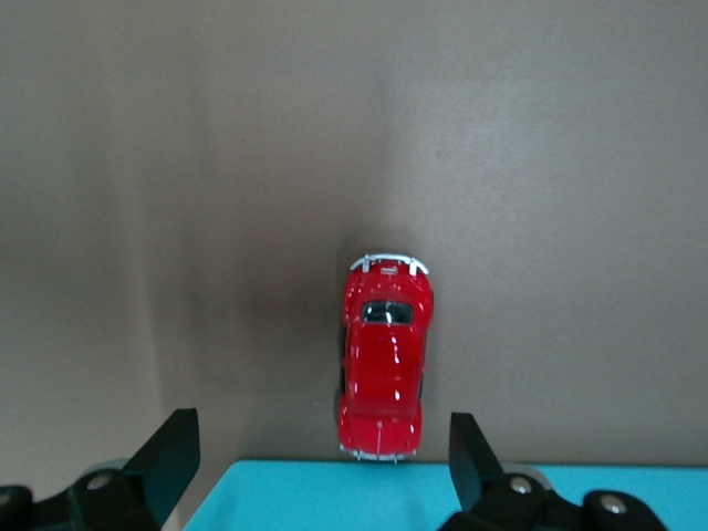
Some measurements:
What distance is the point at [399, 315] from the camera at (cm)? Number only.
20.5
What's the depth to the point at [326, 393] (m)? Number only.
0.246
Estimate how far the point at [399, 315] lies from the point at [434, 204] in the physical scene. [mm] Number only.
61
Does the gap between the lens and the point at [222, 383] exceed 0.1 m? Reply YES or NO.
YES.
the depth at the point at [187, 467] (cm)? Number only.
14.0
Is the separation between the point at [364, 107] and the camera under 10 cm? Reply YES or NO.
NO.
